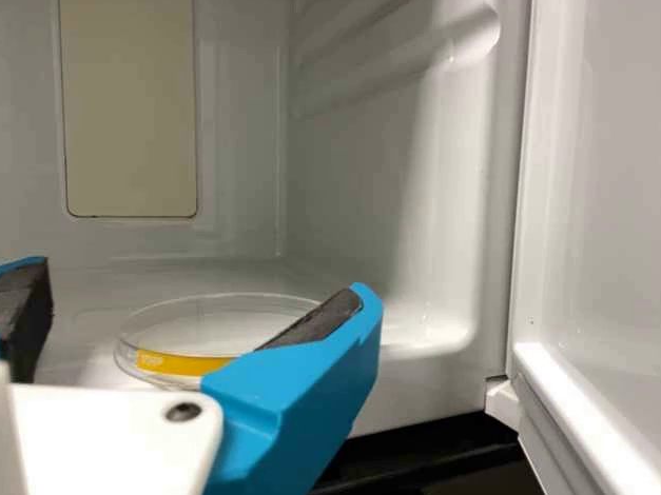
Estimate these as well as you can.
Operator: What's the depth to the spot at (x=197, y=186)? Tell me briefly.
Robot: Close to 41.1 cm.
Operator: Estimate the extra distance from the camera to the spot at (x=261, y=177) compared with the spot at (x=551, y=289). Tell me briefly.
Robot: Just about 26.7 cm.
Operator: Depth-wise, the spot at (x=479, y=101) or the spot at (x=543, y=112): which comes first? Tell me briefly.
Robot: The spot at (x=543, y=112) is closer.
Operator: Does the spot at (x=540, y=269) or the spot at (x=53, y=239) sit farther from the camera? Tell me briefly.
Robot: It's the spot at (x=53, y=239).
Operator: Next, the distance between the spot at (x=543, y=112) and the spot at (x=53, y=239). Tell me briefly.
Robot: approx 36.4 cm
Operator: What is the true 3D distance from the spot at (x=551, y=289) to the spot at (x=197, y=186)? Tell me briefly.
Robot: About 32.0 cm.
